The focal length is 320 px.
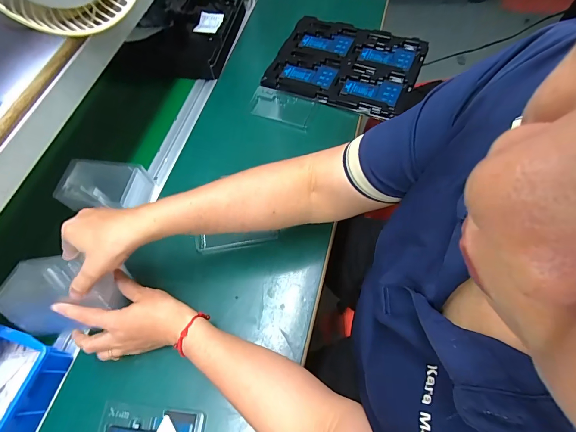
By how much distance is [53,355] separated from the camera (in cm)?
39.2

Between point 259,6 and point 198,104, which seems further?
point 259,6

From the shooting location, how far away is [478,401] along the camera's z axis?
0.177m

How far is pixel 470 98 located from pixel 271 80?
45.2 cm

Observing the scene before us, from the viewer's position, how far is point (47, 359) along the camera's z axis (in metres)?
0.383

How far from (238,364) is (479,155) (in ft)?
1.033

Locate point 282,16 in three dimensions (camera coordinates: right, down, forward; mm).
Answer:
(-15, -459, 770)

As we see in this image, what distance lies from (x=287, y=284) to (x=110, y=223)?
242 millimetres

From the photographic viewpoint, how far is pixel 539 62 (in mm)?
218

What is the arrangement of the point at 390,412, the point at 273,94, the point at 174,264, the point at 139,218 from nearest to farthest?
the point at 390,412, the point at 139,218, the point at 174,264, the point at 273,94

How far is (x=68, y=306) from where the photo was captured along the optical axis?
373 mm

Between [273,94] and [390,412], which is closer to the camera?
[390,412]

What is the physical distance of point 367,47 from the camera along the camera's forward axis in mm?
665

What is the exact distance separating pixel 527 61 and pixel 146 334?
1.430ft

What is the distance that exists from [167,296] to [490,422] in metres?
0.350

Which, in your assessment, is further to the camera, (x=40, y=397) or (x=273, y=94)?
(x=273, y=94)

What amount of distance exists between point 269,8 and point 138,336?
2.444 feet

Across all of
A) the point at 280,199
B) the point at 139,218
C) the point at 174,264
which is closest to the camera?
the point at 139,218

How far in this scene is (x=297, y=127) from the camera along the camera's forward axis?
0.598 metres

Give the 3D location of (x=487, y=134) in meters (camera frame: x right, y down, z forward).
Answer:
(0.142, -0.058, 0.238)

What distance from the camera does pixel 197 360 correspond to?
0.368m

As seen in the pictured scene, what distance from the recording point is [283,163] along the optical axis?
0.407 meters

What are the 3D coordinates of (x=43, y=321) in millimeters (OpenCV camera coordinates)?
(-314, 136, 403)
